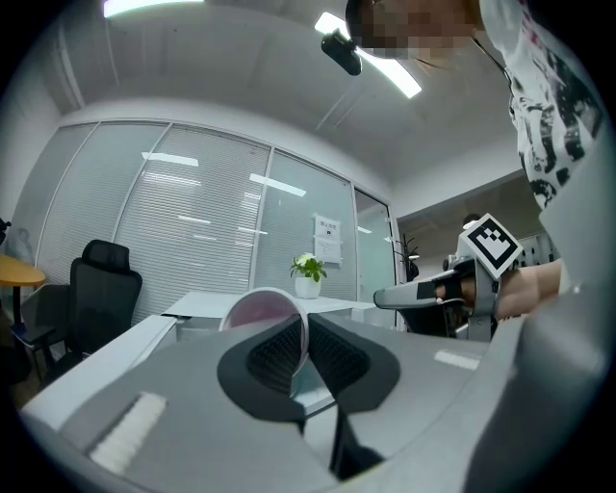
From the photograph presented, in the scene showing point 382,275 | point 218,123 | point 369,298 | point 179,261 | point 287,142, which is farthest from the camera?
point 382,275

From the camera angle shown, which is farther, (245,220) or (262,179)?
(262,179)

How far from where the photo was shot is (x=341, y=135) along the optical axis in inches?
76.98

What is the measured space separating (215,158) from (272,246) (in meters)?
0.92

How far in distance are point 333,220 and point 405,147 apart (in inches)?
89.06

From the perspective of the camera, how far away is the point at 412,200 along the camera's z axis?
203.5 cm

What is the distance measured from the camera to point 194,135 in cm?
94.7

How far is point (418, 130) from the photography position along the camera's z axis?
1699mm

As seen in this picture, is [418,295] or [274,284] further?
[274,284]

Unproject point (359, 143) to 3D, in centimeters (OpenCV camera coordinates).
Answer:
(92.8, -172.8, 212.3)

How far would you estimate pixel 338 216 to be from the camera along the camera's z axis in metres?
1.58

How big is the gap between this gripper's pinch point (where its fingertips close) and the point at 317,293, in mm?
362

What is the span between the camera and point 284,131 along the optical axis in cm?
145.3

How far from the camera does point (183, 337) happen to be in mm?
136

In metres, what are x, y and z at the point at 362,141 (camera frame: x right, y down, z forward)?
(0.990, -1.799, 2.121)

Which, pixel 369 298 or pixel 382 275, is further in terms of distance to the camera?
pixel 382 275

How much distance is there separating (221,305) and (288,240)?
98.1cm

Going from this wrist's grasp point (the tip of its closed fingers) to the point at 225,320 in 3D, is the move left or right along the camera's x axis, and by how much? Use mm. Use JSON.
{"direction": "left", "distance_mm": 76}

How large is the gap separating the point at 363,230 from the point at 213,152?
6.130 ft

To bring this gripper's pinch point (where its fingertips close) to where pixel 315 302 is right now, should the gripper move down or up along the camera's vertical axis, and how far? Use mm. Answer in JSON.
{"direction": "down", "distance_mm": 110}

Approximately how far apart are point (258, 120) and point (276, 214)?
117.7cm

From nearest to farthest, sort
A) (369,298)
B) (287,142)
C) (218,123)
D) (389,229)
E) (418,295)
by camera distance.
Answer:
(418,295) < (218,123) < (287,142) < (369,298) < (389,229)

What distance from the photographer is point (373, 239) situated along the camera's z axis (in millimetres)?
1919

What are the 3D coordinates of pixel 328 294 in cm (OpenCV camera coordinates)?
(21.8, 47.5, 131.8)

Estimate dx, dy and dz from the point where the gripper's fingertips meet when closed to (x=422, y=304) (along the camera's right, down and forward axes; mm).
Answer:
(124, 16, 21)

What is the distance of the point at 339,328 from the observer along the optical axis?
0.08 metres

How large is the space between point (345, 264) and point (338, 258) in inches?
4.55
